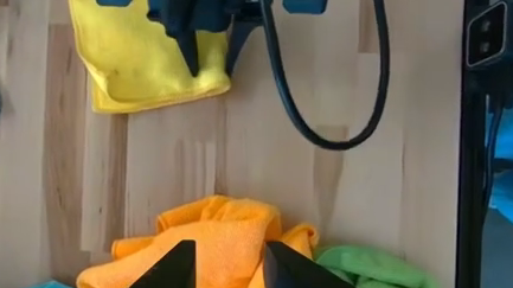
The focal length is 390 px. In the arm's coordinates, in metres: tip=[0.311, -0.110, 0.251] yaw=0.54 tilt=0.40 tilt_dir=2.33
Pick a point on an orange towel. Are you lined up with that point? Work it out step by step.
Orange towel: at (230, 224)
Where the gripper would land: (236, 227)
Error right in the image: about -0.005 m
Error up in the image: about 0.003 m
Image right, in the arm's axes = (cos(yaw), sin(yaw)) = (cos(0.54), sin(0.54)) = (0.858, 0.514)
Image up, in the arm's axes = (-sin(yaw), cos(yaw)) = (-0.514, 0.858)
Move = error right * image right + error up * image up = -0.005 * (0.858, 0.514) + 0.003 * (-0.514, 0.858) = (-0.006, 0.000) m
Target = tip + move = (0.311, -0.110) + (-0.006, 0.000) = (0.305, -0.110) m
Length of the move = sqrt((-0.006)^2 + 0.000^2) = 0.006 m
Lined up (within 0.02 m)? 0.006 < 0.02, so yes
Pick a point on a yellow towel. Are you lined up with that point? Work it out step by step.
Yellow towel: at (143, 81)
Where the gripper would land: (236, 227)
Error right in the image: about -0.087 m
Error up in the image: about 0.136 m
Image right, in the arm's axes = (cos(yaw), sin(yaw)) = (cos(0.54), sin(0.54)) = (0.858, 0.514)
Image up, in the arm's axes = (-sin(yaw), cos(yaw)) = (-0.514, 0.858)
Move = error right * image right + error up * image up = -0.087 * (0.858, 0.514) + 0.136 * (-0.514, 0.858) = (-0.145, 0.072) m
Target = tip + move = (0.311, -0.110) + (-0.145, 0.072) = (0.166, -0.038) m
Length of the move = sqrt((-0.145)^2 + 0.072^2) = 0.162 m
Lined up (within 0.02 m)? 0.162 >= 0.02, so no
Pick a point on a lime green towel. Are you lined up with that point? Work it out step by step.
Lime green towel: at (367, 267)
Where the gripper would land: (236, 227)
Error right in the image: about 0.115 m
Error up in the image: about -0.036 m
Image right, in the arm's axes = (cos(yaw), sin(yaw)) = (cos(0.54), sin(0.54)) = (0.858, 0.514)
Image up, in the arm's axes = (-sin(yaw), cos(yaw)) = (-0.514, 0.858)
Move = error right * image right + error up * image up = 0.115 * (0.858, 0.514) + (-0.036) * (-0.514, 0.858) = (0.117, 0.028) m
Target = tip + move = (0.311, -0.110) + (0.117, 0.028) = (0.428, -0.082) m
Length of the move = sqrt(0.117^2 + 0.028^2) = 0.120 m
Lined up (within 0.02 m)? 0.120 >= 0.02, so no
